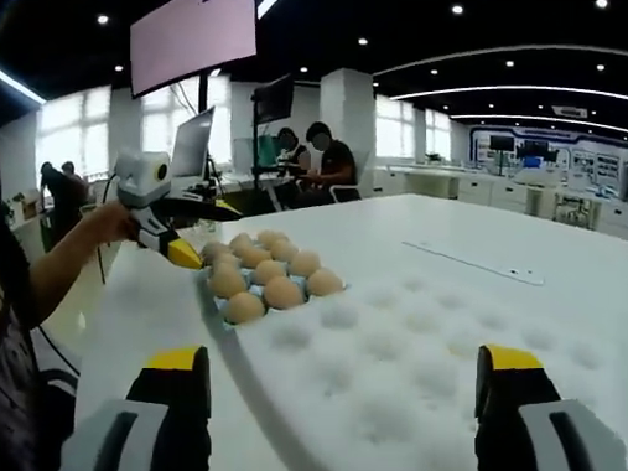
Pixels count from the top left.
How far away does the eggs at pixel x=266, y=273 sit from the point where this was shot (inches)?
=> Depth: 11.4 inches.
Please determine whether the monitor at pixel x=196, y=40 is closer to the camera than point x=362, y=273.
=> no
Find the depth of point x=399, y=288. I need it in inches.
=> 10.9 inches from the camera.
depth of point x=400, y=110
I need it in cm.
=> The depth is 544.7 centimetres.
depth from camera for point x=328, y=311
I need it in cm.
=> Depth: 24.2 centimetres.
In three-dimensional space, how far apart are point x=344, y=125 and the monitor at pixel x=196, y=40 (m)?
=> 3.739 metres
